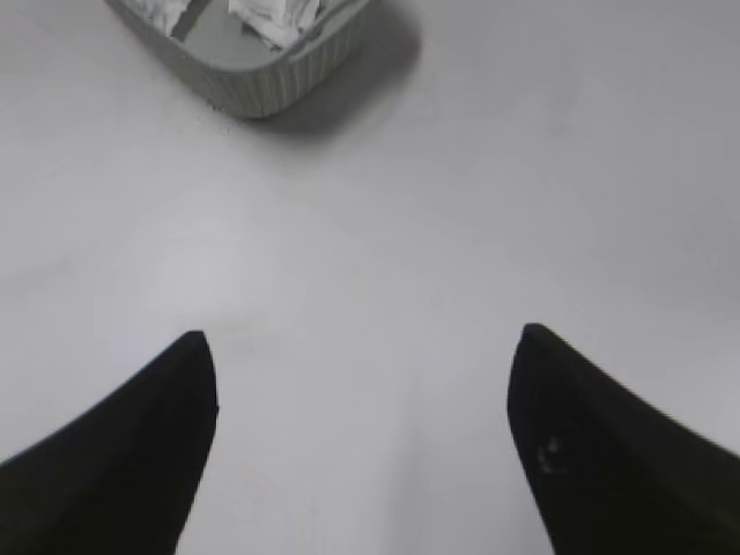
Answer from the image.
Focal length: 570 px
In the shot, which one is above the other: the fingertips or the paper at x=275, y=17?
The paper at x=275, y=17.
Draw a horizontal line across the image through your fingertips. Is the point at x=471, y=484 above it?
No.
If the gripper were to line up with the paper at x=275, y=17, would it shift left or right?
Left.
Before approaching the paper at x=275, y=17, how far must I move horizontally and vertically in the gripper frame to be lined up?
Left: 5.5 centimetres, then up: 6.1 centimetres.
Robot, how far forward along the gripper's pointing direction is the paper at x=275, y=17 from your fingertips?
Approx. 31.8 centimetres.
